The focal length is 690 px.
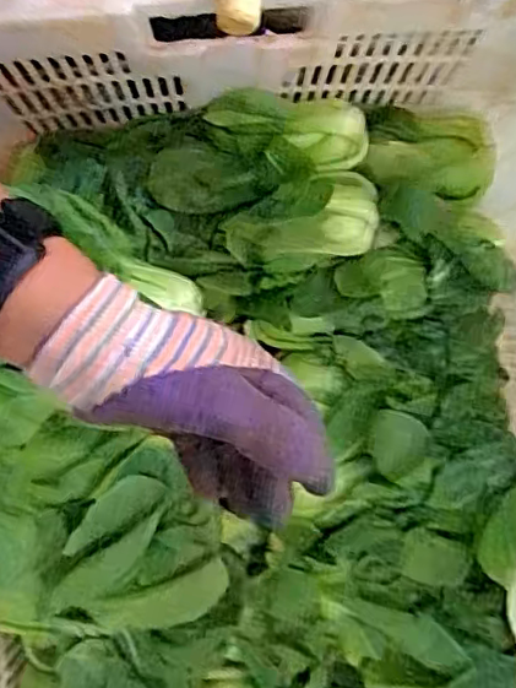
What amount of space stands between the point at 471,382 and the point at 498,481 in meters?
0.076

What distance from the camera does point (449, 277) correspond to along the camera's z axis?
52.5 cm

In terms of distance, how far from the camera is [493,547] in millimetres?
552

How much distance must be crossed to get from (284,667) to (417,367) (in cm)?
23.8

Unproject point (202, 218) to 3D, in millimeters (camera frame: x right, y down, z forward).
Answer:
(-42, -98, 510)

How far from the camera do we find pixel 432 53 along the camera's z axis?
1.488 feet

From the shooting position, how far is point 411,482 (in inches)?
20.18

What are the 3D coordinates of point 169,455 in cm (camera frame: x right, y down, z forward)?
(-6.4, 7.0, 52.0)

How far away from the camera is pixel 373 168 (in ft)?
1.730

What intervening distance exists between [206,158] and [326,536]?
0.290 meters

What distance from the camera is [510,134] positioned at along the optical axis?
50.6 cm

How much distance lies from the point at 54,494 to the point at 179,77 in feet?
1.000

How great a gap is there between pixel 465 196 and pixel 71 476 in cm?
35.8

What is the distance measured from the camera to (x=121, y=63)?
0.432 m

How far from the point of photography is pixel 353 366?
21.72 inches

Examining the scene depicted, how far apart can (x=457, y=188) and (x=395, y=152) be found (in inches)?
2.16

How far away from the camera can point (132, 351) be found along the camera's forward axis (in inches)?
12.00

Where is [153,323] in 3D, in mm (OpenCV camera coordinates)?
(-47, -13, 314)

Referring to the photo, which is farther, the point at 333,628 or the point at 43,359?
the point at 333,628
